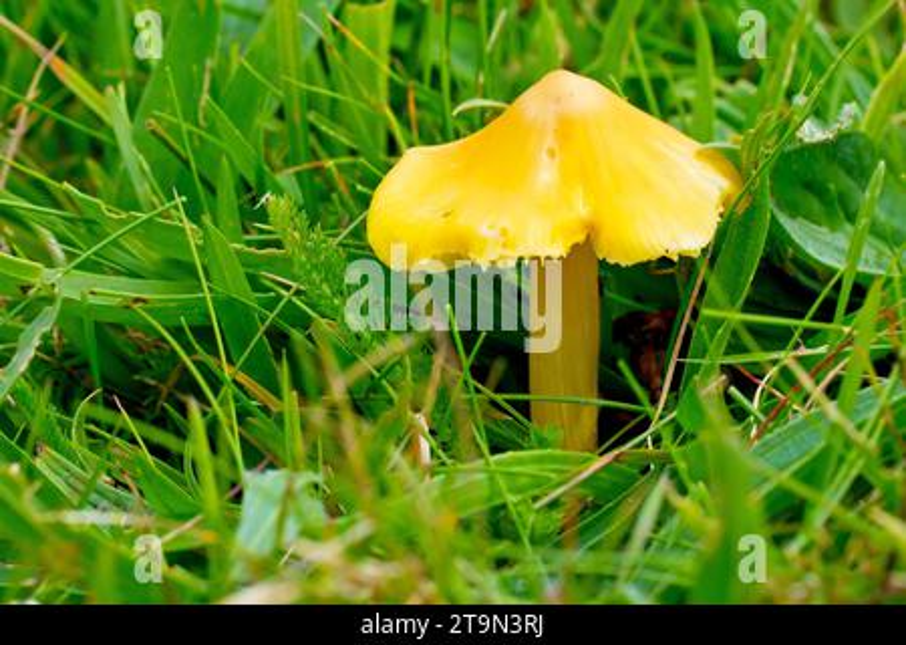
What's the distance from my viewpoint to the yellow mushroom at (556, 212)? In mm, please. 228 mm.
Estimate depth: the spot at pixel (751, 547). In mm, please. 204 mm.
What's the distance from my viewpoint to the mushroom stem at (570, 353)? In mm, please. 250 mm.
